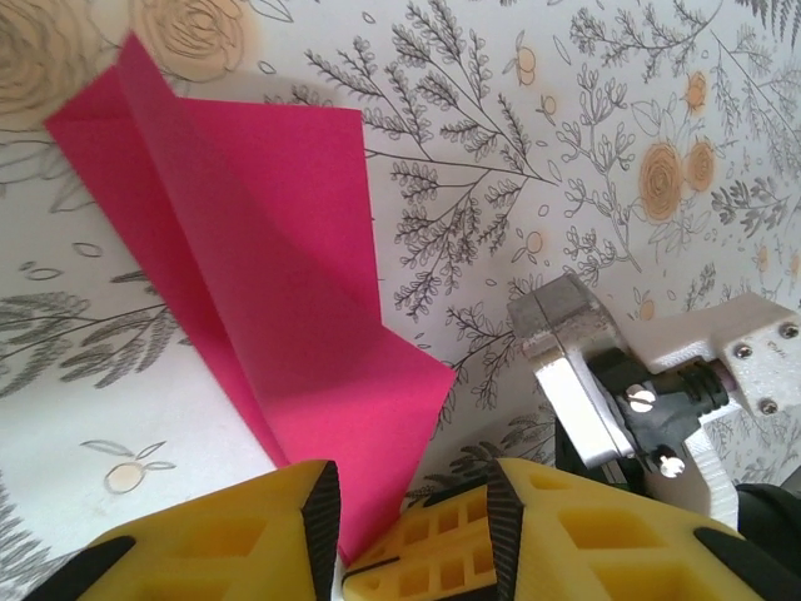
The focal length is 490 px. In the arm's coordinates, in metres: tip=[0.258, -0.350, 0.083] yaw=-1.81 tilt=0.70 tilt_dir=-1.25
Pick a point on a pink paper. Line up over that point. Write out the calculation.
Pink paper: pixel (238, 203)
Spot straight below the gripper: (296, 405)
Error right in the picture ≈ -0.014 m
Error up in the picture ≈ 0.057 m
Picture right, in the arm's axes = (cos(yaw), sin(yaw)) = (cos(-1.81), sin(-1.81)) = (-0.237, -0.972)
Picture up, in the arm's axes = (-sin(yaw), cos(yaw)) = (0.972, -0.237)
Move = error right · picture right + error up · picture up = -0.014 · (-0.237, -0.972) + 0.057 · (0.972, -0.237) = (0.059, 0.000) m
New position = tip + move = (0.258, -0.350) + (0.059, 0.000) = (0.317, -0.350) m
Distance to move = √(0.059² + 0.000²) = 0.059 m
Lined up before the move (within 0.02 m)? 0.059 ≥ 0.02, so no
